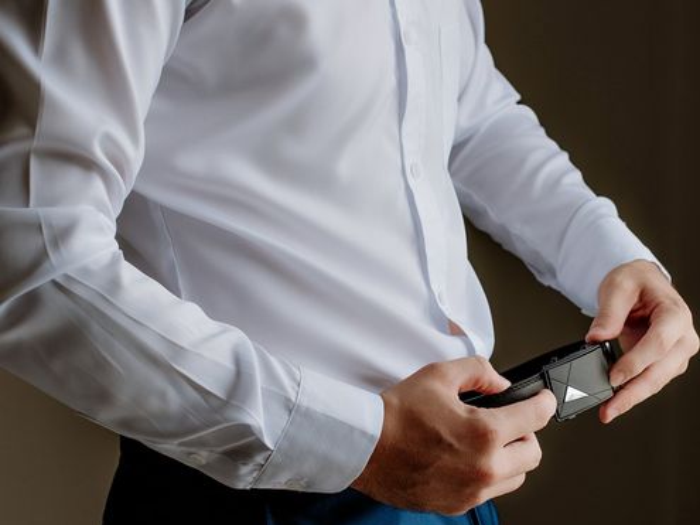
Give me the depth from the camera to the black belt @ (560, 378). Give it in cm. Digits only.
102.9

